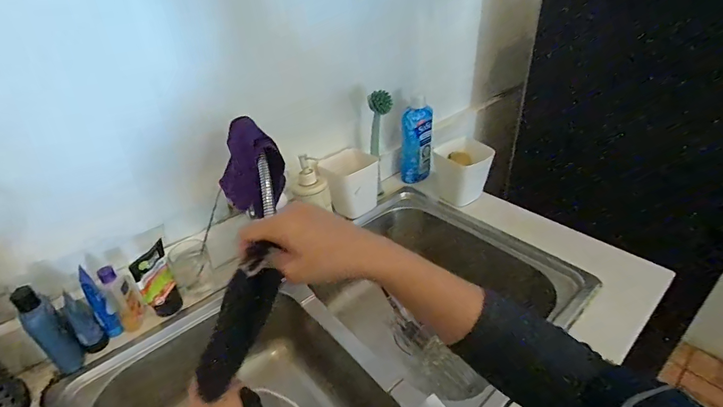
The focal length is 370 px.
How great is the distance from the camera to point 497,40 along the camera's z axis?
4.167 feet

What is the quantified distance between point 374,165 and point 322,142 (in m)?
0.170

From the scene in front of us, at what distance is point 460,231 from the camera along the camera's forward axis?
0.852m

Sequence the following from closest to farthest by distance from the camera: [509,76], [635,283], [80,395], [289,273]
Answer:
[289,273]
[80,395]
[635,283]
[509,76]

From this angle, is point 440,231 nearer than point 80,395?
No

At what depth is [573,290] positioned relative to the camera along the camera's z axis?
0.686 metres

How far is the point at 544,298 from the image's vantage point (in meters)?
0.730

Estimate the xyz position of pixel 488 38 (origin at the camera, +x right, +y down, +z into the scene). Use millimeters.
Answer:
(430, -561, 1266)

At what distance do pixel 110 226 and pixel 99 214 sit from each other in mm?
27

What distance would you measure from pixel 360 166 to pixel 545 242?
0.482 meters

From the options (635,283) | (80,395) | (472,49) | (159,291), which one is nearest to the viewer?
(80,395)

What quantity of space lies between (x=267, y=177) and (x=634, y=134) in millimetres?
597

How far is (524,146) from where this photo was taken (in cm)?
119.9

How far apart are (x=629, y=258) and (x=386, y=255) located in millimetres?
663

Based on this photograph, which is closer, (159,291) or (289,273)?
(289,273)

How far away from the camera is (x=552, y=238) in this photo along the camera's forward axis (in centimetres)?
88.0

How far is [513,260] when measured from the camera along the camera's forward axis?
2.508ft

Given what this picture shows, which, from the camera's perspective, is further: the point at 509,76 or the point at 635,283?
the point at 509,76

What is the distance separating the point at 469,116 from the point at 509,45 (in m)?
0.280

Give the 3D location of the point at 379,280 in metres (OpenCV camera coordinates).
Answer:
(0.016, 0.067, 0.331)

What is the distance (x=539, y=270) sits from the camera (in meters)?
0.730

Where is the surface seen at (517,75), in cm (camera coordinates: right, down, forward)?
(50.2, -41.2, 120.5)

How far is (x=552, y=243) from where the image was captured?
89.3cm
